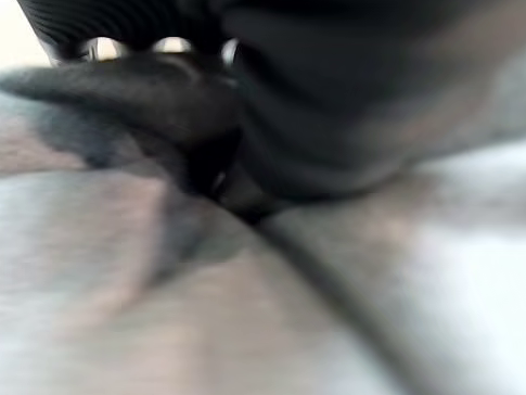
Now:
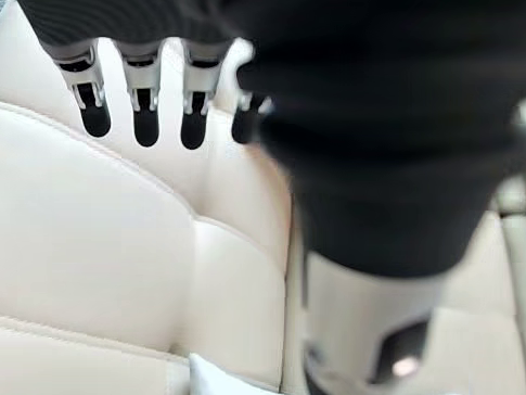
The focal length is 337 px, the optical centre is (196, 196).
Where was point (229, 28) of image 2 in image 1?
on the gripper
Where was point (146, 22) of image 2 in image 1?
on the gripper
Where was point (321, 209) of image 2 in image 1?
on the gripper
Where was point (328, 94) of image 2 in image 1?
on the gripper
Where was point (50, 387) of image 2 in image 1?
out of view
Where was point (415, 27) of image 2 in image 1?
on the gripper
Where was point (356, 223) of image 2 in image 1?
on the gripper
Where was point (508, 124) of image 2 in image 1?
on the gripper
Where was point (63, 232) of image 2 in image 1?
out of view
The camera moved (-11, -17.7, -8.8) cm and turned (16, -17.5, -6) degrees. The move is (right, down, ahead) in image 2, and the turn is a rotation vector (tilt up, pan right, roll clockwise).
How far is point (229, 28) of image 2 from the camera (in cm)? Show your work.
Same point in image 1: it moves with the camera, so can't triangulate
Depth: about 6.4 cm
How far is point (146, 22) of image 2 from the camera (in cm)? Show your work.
Same point in image 1: it moves with the camera, so can't triangulate
Depth: about 8.0 cm
